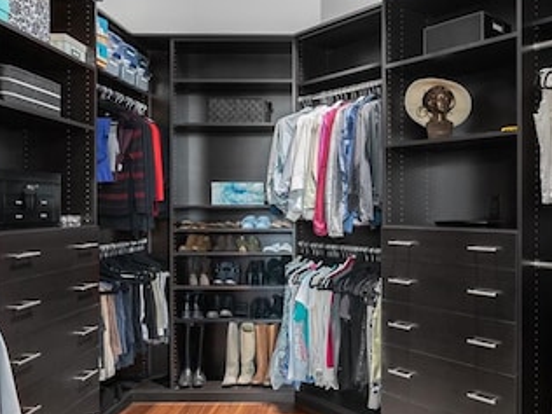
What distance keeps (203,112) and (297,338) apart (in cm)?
173

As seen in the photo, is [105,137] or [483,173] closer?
[483,173]

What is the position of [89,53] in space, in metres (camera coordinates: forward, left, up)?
(3.18, 0.89, 0.75)

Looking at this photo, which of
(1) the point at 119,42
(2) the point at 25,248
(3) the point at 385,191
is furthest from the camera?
(1) the point at 119,42

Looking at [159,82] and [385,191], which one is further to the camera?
[159,82]

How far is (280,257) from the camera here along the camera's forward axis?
4.01 meters

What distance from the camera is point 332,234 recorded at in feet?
11.0

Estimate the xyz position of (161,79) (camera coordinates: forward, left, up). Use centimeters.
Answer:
(424, 74, 85)

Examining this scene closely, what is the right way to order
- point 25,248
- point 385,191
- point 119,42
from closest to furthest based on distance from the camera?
point 25,248 < point 385,191 < point 119,42

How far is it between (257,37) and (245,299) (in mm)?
1703

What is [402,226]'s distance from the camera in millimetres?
2927

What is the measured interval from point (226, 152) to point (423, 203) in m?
1.64

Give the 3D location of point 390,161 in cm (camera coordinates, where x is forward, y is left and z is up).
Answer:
(306, -59, 23)

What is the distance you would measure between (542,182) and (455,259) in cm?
51

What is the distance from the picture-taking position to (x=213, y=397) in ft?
12.9

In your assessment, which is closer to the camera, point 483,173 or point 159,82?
point 483,173

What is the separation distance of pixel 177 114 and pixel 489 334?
268 cm

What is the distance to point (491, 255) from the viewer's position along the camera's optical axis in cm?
243

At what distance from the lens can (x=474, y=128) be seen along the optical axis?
9.77ft

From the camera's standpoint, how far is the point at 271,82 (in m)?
3.89

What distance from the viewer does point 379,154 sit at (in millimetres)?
3159

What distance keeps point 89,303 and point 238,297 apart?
4.24ft

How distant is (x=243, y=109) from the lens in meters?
4.12
